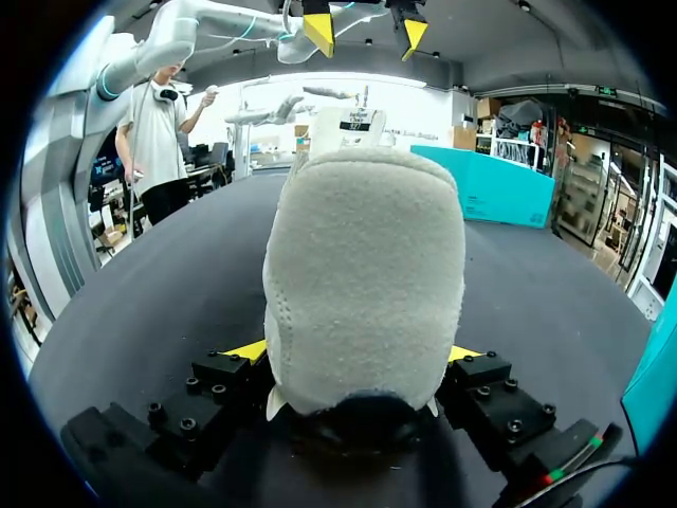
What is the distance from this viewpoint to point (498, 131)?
2.745m

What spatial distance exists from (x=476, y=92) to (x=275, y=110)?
477.2cm

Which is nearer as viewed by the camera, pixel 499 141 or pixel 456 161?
pixel 456 161

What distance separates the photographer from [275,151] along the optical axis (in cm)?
387.7

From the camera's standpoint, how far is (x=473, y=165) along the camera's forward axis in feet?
1.154

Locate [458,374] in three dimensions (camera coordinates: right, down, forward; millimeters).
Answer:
(42, 45, 73)

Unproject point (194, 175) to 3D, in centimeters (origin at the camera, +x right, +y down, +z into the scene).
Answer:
(-125.6, -67.5, 133.1)

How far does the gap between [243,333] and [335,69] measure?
515.4 centimetres

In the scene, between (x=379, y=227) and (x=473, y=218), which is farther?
(x=473, y=218)

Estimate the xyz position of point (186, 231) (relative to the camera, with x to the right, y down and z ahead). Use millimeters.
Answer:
(-296, -52, 312)

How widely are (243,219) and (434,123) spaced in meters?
4.999

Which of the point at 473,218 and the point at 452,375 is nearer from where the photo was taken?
the point at 452,375

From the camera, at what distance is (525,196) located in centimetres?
38.4

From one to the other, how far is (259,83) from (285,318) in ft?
7.832

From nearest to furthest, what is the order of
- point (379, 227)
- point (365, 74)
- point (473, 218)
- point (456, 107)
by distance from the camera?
point (379, 227) < point (473, 218) < point (365, 74) < point (456, 107)

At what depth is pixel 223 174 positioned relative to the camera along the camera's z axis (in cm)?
198.1

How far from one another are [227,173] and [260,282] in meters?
2.556

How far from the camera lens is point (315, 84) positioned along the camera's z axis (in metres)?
1.196

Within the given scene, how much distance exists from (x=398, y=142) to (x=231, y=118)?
305.9 cm

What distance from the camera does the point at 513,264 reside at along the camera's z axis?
255 mm

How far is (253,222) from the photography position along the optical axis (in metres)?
0.340

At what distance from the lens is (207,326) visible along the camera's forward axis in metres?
0.143

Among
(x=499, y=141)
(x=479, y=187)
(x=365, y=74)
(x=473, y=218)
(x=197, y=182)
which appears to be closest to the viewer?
(x=479, y=187)
